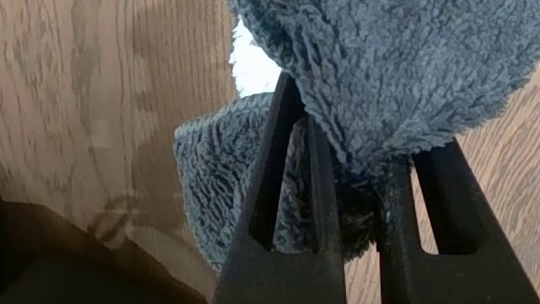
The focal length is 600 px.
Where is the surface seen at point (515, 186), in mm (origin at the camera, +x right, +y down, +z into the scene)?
(211, 28, 516)

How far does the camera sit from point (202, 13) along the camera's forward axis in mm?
456

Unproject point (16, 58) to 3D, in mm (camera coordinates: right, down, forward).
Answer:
(-205, -77, 486)

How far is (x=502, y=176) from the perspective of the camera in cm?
51.1

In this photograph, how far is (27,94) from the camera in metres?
0.502

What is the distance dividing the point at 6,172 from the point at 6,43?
12.3 cm

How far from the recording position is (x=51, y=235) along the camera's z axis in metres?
0.576

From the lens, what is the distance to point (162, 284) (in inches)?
23.36

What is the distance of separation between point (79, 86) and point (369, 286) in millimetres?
313

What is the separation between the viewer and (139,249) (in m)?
0.577

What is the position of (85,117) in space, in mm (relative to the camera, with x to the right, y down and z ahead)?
(-155, -31, 509)

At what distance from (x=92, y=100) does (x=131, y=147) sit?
0.052m

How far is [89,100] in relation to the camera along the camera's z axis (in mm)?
501

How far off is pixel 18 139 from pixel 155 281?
183 millimetres

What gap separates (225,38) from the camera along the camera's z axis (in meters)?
0.465

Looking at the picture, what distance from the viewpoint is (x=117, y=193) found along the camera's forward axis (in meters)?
0.547
